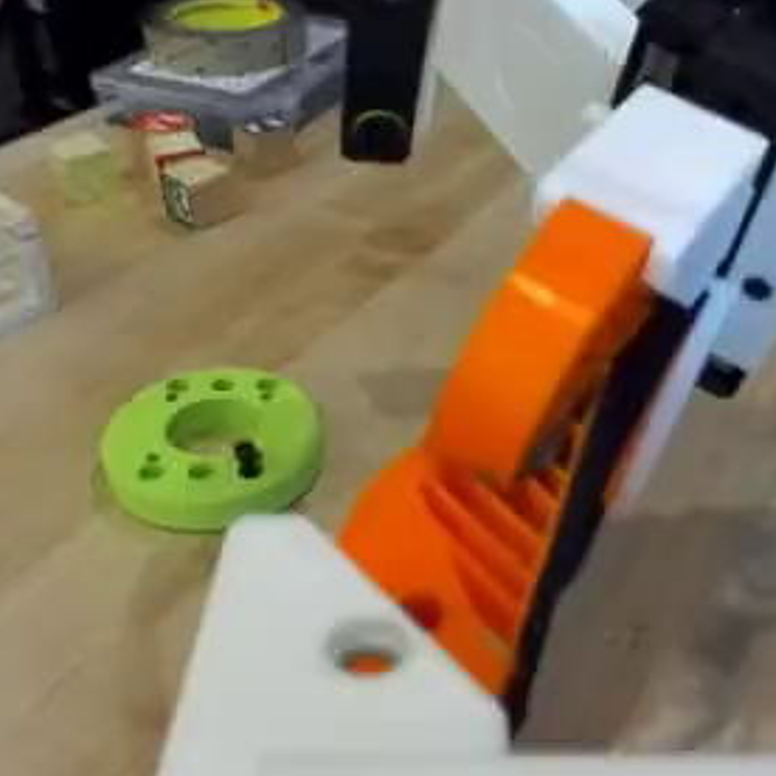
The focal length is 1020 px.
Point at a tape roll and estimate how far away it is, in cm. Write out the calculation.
Pixel: (229, 35)
Endpoints: (144, 33), (305, 33)
Apparent size = 305 - 144 = 161 px
Physical size ≈ 10.8 cm
Distance = focal length · physical size / apparent size = 1020 · 10.8 / 161 = 68.4 cm
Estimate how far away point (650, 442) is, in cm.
24.6
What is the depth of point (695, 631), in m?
0.370
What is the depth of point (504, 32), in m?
0.298
